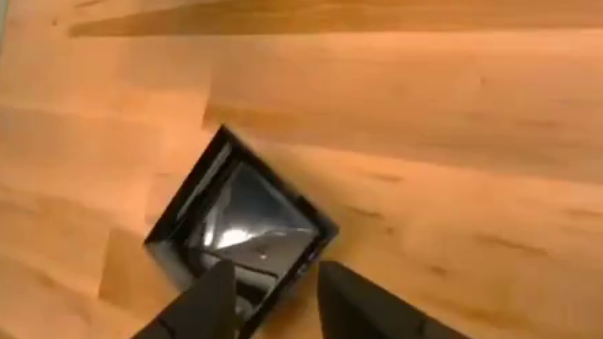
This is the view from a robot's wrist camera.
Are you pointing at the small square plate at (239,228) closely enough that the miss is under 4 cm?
Yes
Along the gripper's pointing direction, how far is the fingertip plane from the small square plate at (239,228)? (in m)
0.067 m
